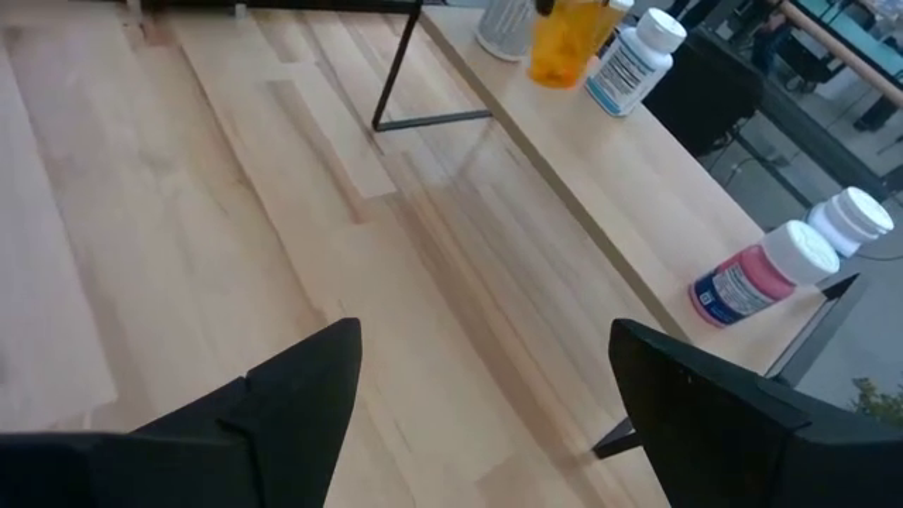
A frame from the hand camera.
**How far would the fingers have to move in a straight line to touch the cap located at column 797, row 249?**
25.1 cm

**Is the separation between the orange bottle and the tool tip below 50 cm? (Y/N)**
Y

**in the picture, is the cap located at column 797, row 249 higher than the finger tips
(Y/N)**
Y

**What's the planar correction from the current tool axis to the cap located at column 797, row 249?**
right 19.5 cm, then down 3.3 cm

